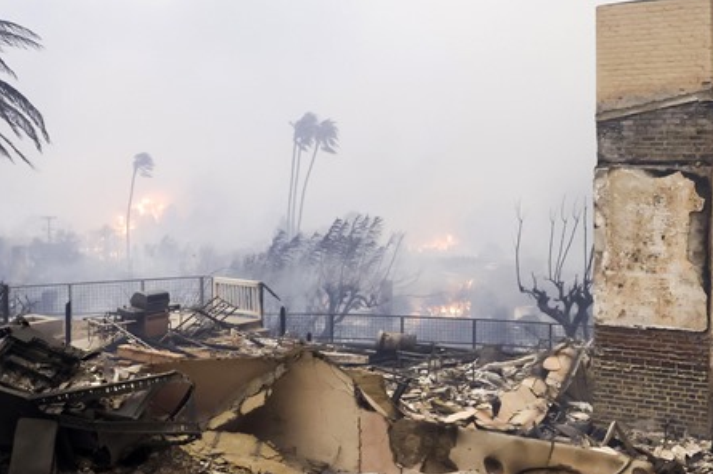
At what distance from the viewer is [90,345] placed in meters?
15.6

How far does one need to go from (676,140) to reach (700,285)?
182 cm

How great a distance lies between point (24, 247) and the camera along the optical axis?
58.6 m

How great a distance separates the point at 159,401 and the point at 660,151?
6817 mm

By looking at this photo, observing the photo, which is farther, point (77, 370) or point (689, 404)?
point (689, 404)

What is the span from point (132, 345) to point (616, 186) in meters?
9.20

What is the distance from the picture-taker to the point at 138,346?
14.6 m

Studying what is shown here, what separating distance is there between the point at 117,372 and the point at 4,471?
4.02 metres

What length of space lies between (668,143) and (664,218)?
3.09 ft

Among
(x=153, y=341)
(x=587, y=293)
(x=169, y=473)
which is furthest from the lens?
(x=587, y=293)

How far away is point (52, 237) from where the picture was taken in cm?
6594

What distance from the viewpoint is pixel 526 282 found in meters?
55.1

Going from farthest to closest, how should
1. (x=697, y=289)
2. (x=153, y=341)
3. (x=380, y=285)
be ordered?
(x=380, y=285) → (x=153, y=341) → (x=697, y=289)

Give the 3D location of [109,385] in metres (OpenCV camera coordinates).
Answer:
(-2.01, 1.20, 6.33)

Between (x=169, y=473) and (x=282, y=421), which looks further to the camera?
(x=282, y=421)

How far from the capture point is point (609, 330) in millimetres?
10892

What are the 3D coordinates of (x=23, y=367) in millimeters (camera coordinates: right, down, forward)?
(-2788, 1094, 6421)

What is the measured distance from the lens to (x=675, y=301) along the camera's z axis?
1046 cm

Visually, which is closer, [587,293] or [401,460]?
[401,460]

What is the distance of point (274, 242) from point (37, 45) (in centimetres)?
1987

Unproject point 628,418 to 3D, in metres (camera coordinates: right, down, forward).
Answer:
(3.48, 2.34, 10.89)

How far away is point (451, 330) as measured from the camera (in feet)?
118

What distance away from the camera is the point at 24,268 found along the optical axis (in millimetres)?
56757
